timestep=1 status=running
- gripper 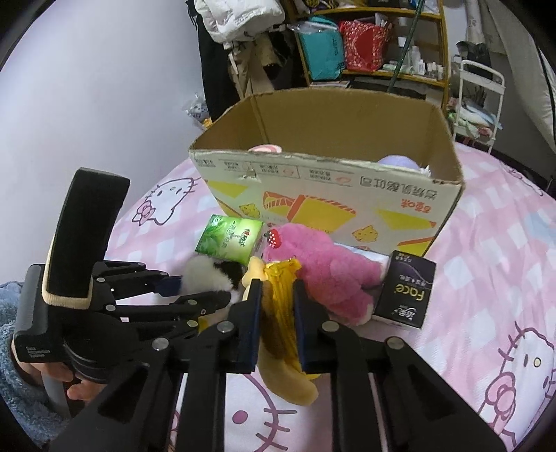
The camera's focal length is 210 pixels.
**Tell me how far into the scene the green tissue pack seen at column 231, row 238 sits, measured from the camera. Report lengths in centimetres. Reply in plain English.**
About 22.9 centimeters.

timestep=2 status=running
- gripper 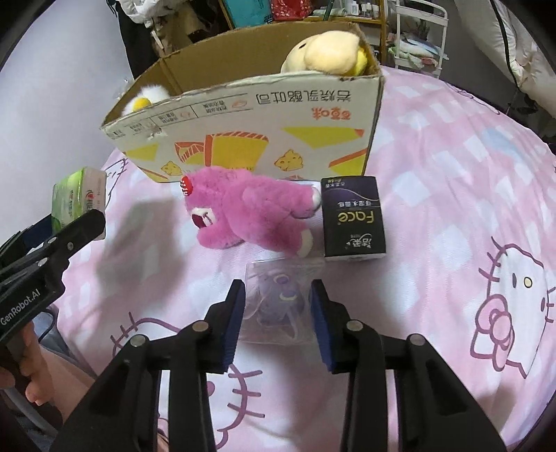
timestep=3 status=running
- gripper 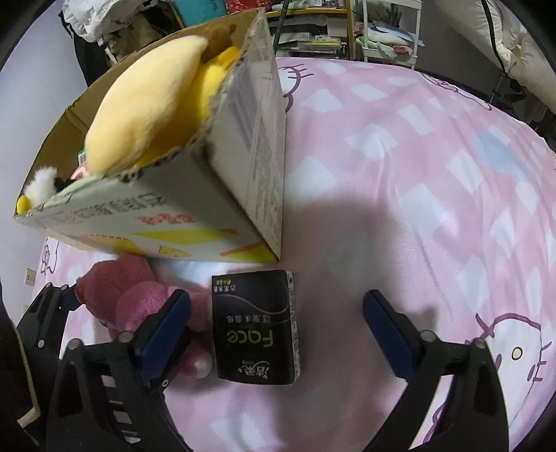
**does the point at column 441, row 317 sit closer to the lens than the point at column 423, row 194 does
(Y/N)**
Y

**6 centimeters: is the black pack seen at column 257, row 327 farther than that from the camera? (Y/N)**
Y

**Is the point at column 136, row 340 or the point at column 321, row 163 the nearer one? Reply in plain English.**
The point at column 136, row 340 is the nearer one.

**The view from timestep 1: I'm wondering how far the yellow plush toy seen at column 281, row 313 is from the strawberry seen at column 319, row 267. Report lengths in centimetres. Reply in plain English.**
That's roughly 7.0 centimeters.

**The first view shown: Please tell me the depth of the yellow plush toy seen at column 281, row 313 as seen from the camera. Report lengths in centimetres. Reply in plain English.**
10.5 centimeters, roughly.

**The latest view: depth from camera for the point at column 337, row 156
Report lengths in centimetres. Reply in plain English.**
15.9 centimeters, roughly.

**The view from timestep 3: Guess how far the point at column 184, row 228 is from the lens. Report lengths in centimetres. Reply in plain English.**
Roughly 7.9 centimeters.

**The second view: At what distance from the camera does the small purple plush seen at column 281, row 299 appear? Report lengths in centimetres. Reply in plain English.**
The camera is 13.5 centimeters from the small purple plush seen at column 281, row 299.

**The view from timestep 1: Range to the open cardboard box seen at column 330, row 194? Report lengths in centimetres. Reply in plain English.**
Looks like 16.4 centimeters.

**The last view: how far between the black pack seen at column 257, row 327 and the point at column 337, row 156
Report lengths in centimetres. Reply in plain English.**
My estimate is 13.5 centimeters.

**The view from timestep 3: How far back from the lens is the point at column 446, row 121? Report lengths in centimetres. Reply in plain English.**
Maybe 15.6 centimeters.

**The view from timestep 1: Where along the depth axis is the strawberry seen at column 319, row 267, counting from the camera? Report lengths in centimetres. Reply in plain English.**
Looks like 16.6 centimeters.

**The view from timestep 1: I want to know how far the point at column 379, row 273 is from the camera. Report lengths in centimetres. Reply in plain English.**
17.4 centimeters or so.

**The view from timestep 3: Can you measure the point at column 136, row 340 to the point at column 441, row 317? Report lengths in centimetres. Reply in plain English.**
It's about 17.0 centimeters.

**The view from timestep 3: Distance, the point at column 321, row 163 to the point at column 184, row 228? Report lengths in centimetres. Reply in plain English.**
I'd say 11.9 centimeters.

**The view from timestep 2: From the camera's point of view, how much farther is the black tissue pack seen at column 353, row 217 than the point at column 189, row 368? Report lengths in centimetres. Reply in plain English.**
It's 9.6 centimeters farther away.

